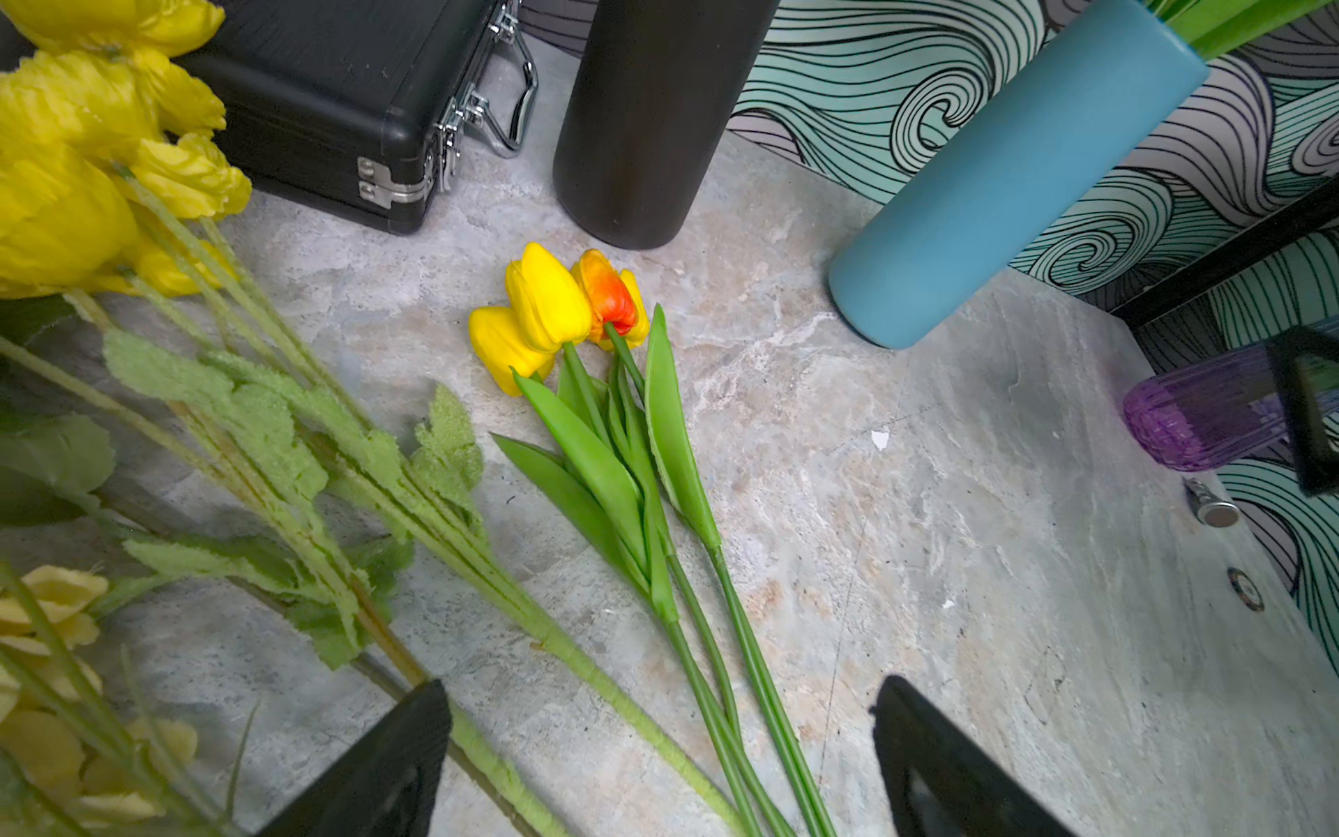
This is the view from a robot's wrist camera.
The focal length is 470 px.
Question: If a grayscale depth render shows close things white and distant things black, which would be whiter, the purple vase at [1201, 413] or the yellow bloom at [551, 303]?
A. the purple vase
B. the yellow bloom
Answer: B.

Question: Suppose the picture is mirrored left-to-right. Is the purple vase at [1201, 413] then to the right or left of the yellow bloom?
A. right
B. left
Answer: B.

Question: If the purple vase at [1201, 413] slid into the yellow bloom, which way would the yellow bloom get knocked from the camera's view, right or left?
A. left
B. right
Answer: A.

